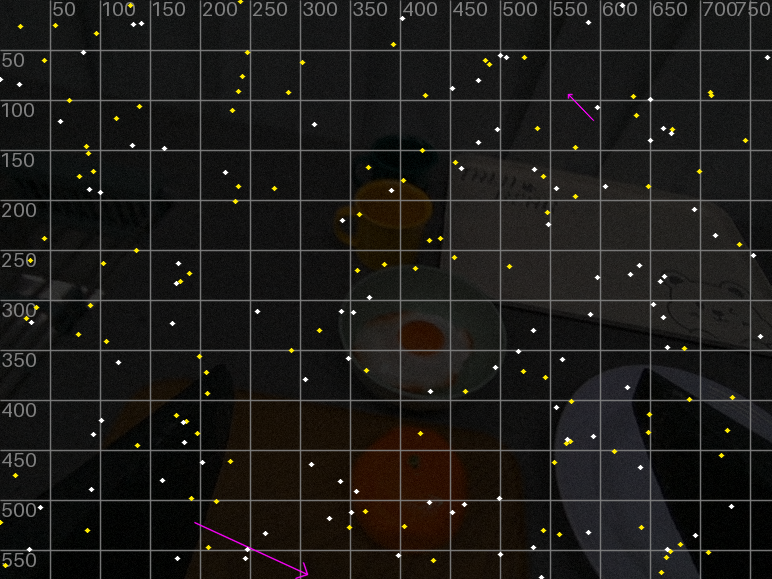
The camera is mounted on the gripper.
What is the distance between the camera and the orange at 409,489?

27.9cm

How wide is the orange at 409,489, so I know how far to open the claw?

7.1cm

